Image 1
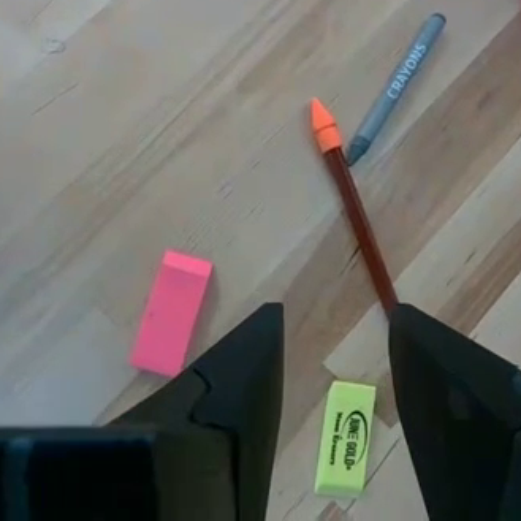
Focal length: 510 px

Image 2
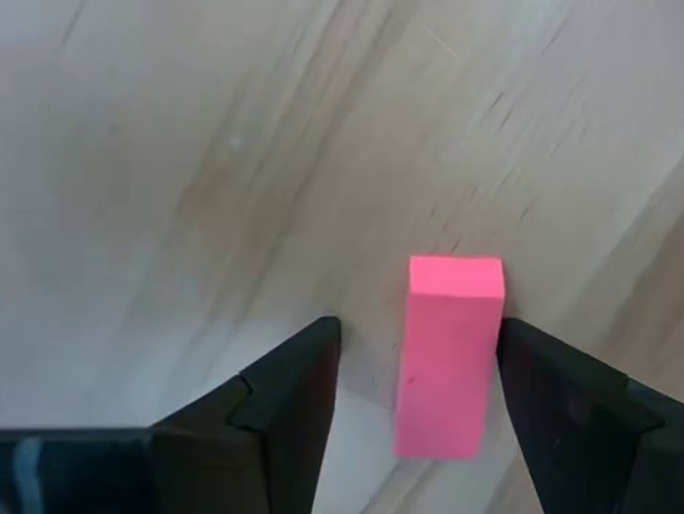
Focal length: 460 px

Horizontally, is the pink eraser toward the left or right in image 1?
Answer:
Left
